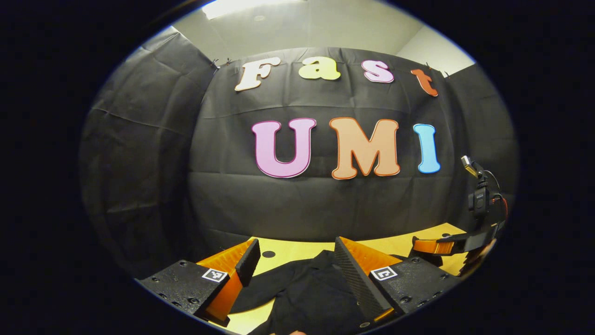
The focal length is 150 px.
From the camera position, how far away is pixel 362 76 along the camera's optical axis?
580 millimetres

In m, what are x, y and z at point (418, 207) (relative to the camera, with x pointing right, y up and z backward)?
(0.577, -0.208, -0.502)

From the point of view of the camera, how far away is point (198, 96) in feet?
2.21

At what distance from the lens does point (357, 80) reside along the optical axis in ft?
1.92

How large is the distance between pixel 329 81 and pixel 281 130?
1.265ft

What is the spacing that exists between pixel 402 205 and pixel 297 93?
78.5 cm

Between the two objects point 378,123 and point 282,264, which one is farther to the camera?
point 378,123

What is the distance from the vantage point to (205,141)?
698mm

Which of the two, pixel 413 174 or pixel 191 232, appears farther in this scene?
pixel 191 232

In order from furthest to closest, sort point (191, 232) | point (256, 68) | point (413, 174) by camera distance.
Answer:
point (256, 68) → point (191, 232) → point (413, 174)

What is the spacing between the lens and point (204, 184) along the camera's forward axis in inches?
26.39

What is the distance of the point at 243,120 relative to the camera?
676 mm

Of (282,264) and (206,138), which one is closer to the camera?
(282,264)

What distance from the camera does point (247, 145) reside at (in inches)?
26.08

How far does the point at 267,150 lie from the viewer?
0.64 meters

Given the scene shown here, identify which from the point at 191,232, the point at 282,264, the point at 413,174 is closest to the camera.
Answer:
the point at 282,264

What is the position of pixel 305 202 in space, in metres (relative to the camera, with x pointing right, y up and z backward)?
(0.032, -0.160, -0.606)

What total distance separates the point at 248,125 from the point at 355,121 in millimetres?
500

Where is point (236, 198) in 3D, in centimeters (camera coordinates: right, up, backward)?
(-28.9, -15.7, -64.5)

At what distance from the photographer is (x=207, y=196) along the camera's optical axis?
0.66m

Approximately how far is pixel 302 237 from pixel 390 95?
2.947ft

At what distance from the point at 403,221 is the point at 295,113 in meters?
0.78

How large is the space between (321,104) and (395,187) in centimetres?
54.0
